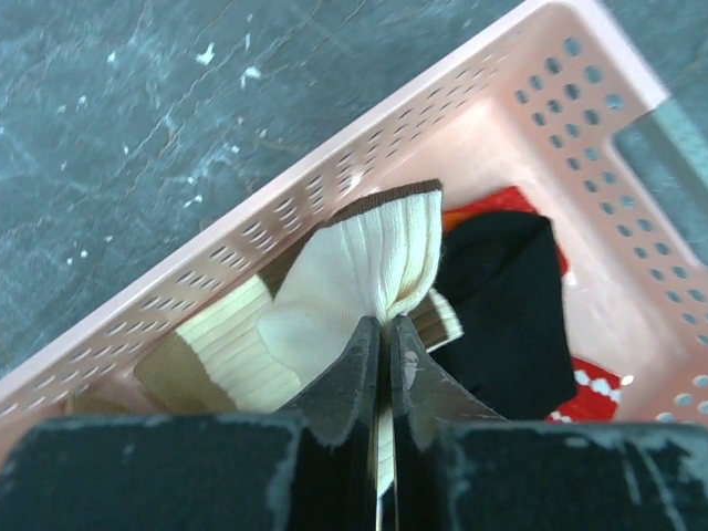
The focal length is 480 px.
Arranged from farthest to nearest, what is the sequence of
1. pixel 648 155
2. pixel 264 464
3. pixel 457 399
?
1. pixel 648 155
2. pixel 457 399
3. pixel 264 464

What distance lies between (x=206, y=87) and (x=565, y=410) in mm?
250

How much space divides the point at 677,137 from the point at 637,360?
131mm

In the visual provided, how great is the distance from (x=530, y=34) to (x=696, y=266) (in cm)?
13.2

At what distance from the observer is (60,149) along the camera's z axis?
0.248 metres

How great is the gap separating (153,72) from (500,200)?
0.191 m

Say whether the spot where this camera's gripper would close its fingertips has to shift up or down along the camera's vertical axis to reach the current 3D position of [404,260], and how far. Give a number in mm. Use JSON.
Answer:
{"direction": "up", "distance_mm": 21}

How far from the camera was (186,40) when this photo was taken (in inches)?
10.06

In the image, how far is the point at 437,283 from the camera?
0.232m

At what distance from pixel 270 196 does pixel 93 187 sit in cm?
12.8

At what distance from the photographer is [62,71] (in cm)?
25.1

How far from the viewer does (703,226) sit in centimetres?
19.6

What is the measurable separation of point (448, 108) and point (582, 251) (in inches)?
4.31

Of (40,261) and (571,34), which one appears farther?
(40,261)

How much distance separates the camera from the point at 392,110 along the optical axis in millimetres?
174

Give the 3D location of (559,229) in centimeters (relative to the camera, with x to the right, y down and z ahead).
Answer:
(11.4, -2.0, 25.6)

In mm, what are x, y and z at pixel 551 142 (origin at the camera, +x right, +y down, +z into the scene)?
(104, -65, 242)

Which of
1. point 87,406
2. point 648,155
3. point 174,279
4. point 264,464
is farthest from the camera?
point 87,406

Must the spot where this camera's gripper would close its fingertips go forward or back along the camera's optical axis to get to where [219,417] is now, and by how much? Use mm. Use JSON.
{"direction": "back", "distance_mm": 114}

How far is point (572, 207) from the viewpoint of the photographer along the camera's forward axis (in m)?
0.255

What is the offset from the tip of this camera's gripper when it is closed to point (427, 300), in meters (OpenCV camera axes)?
(0.024, -0.003, 0.073)

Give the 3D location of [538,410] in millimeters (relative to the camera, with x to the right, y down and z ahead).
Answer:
(92, 73, 231)

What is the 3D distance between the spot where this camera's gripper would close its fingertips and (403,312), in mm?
9

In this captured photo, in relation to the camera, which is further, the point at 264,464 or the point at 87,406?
the point at 87,406

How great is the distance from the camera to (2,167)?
246mm

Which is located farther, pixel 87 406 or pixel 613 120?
pixel 87 406

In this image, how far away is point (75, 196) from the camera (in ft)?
0.810
